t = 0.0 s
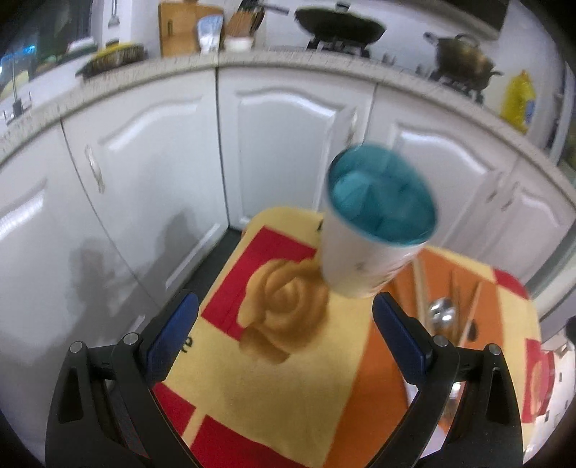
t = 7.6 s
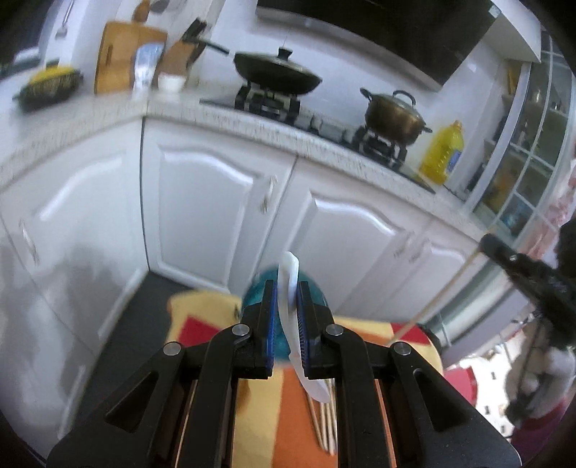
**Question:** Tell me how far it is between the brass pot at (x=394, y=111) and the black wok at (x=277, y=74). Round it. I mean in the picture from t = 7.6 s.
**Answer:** 40 centimetres

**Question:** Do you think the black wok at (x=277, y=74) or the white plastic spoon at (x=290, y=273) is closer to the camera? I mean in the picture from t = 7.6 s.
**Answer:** the white plastic spoon

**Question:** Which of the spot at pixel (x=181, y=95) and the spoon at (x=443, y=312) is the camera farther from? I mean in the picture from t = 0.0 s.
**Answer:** the spot at pixel (x=181, y=95)

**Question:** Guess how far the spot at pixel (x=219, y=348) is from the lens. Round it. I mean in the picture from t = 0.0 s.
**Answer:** 20 centimetres

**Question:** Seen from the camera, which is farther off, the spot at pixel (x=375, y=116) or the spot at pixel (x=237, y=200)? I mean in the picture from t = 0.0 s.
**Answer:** the spot at pixel (x=237, y=200)

